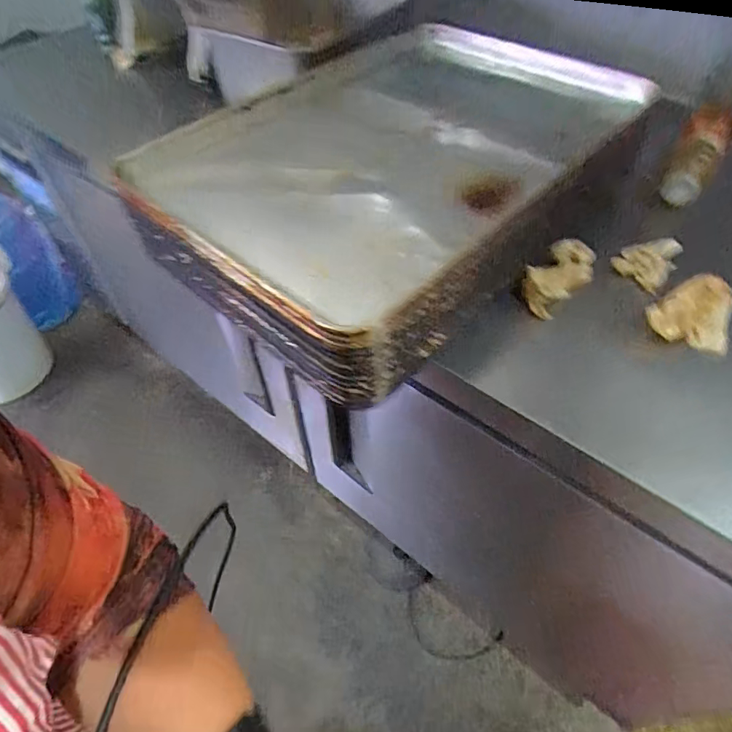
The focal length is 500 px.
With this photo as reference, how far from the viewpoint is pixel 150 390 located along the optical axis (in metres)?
1.605

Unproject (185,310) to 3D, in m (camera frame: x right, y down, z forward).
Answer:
(-0.406, -0.126, 1.136)

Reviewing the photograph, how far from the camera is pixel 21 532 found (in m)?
0.229

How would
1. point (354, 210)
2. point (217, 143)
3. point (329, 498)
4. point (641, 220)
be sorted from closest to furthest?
point (354, 210), point (217, 143), point (641, 220), point (329, 498)

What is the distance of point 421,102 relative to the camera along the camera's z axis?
90.6cm

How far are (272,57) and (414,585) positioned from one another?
1048mm

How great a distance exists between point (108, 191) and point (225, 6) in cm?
36.2

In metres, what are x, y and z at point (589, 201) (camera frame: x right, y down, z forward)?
(0.313, -0.231, 0.705)

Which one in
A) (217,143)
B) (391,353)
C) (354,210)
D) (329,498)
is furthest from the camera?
(329,498)

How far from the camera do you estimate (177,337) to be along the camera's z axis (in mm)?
1231

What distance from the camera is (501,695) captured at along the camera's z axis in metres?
1.032

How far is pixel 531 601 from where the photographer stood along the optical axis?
1.049 metres

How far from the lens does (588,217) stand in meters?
0.733

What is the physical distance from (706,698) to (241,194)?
116.1cm

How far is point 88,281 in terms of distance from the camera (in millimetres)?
1466

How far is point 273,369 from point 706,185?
0.749 meters

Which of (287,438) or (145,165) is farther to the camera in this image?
(287,438)

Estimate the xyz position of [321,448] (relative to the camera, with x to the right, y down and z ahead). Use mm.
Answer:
(-92, 170, 1038)

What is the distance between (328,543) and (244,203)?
0.889 m

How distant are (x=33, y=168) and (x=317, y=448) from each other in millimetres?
856

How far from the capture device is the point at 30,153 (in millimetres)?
1054

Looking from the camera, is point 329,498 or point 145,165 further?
point 329,498

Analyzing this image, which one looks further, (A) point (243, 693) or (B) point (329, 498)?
(B) point (329, 498)
